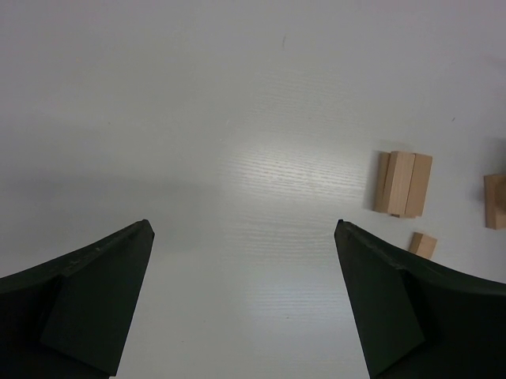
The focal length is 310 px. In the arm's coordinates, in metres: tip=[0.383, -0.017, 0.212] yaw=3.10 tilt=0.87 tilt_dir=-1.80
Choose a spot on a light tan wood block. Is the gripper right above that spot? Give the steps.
Light tan wood block: pixel (422, 246)
Where the gripper would land: (210, 203)
Error right in the picture ≈ 0.271 m
Error up in the picture ≈ -0.061 m
Picture right, in the arm's axes = (cos(yaw), sin(yaw)) = (cos(3.10), sin(3.10)) = (-0.999, 0.042)
Picture up, in the arm's axes = (-sin(yaw), cos(yaw)) = (-0.042, -0.999)
Move = error right × picture right + error up × picture up = 0.271 × (-0.999, 0.042) + (-0.061) × (-0.042, -0.999) = (-0.268, 0.072) m
Goal = tip + move = (0.383, -0.017) + (-0.268, 0.072) = (0.115, 0.055) m
Length of the move = √((-0.268)² + 0.072²) = 0.278 m
Lined up (within 0.02 m)? 0.278 ≥ 0.02, so no
